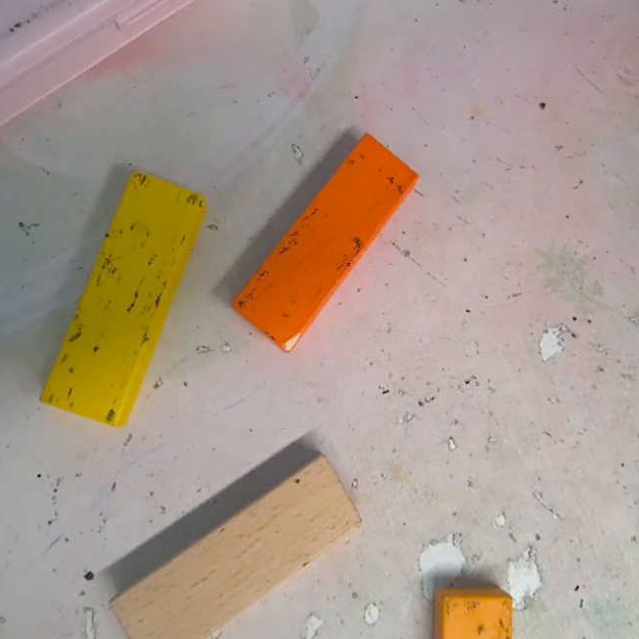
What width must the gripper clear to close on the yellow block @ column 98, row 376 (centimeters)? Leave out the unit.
3.1
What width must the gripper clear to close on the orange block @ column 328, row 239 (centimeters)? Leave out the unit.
2.8
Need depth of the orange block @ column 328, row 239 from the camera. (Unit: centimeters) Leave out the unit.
26.8
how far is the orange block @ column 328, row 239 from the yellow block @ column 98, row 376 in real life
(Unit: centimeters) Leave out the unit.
9.7
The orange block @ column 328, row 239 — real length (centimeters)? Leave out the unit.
8.6
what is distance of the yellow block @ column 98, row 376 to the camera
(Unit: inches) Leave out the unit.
9.6
